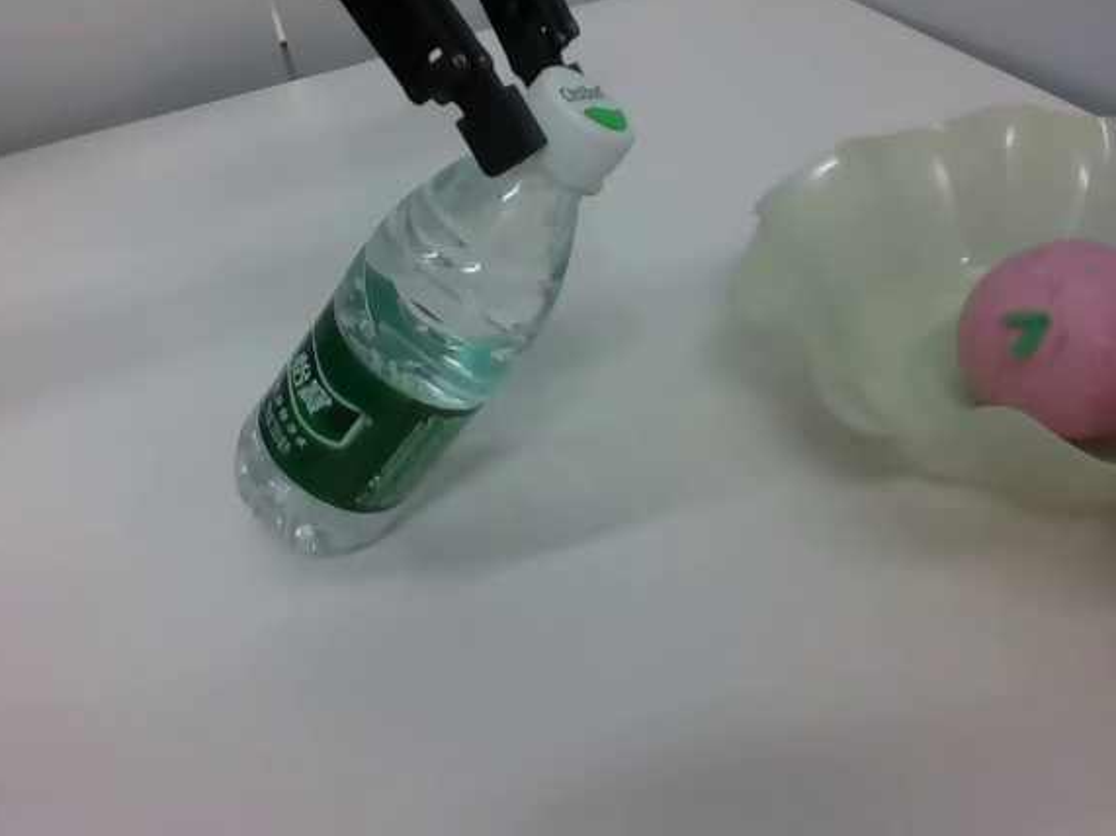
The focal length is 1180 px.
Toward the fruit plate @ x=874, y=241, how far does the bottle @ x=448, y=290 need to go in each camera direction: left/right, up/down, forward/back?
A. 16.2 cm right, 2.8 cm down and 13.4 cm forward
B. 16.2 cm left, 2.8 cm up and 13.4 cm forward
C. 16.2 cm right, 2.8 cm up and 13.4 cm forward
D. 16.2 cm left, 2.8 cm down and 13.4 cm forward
C
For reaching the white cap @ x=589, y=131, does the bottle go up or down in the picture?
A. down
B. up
B
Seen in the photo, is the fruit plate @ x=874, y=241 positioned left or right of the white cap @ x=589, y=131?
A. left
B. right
B
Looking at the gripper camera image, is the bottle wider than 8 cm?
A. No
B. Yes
A
